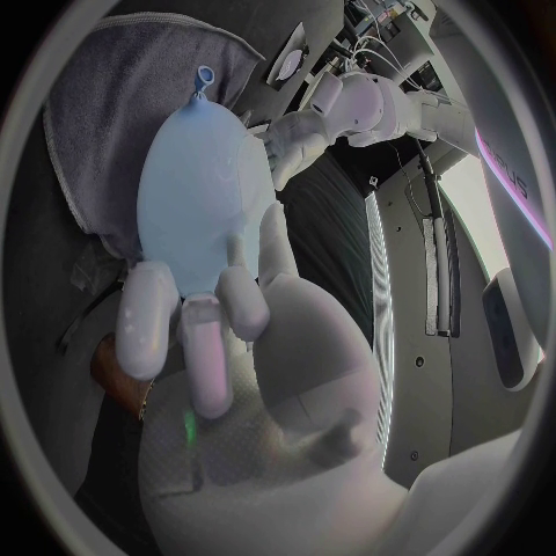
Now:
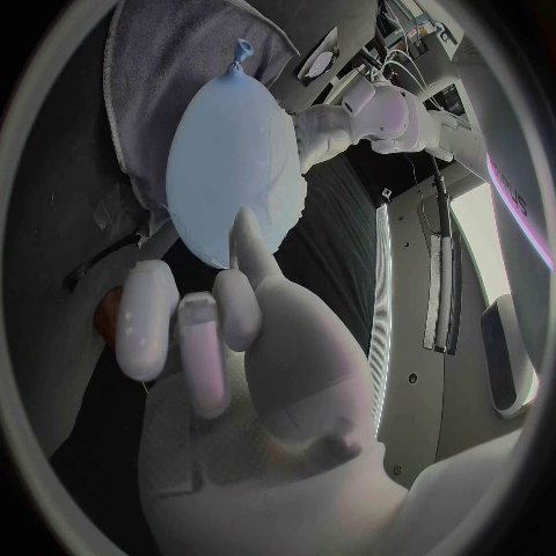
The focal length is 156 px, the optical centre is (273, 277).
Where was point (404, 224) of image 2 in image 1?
[394, 209]
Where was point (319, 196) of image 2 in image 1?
[306, 196]
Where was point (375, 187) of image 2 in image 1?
[361, 176]
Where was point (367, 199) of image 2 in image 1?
[355, 190]
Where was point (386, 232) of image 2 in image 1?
[377, 220]
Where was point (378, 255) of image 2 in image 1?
[371, 244]
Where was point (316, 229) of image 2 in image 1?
[306, 230]
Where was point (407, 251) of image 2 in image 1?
[399, 236]
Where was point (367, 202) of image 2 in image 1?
[355, 192]
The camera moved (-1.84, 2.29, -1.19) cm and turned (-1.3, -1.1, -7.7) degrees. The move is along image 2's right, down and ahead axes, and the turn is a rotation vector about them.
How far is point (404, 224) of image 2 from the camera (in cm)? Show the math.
Match in image 1: (394, 209)
Lens distortion: too large to triangulate
Depth ≈ 160.2 cm
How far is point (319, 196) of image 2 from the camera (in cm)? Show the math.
Match in image 1: (306, 196)
Lens distortion: too large to triangulate
Depth ≈ 131.0 cm
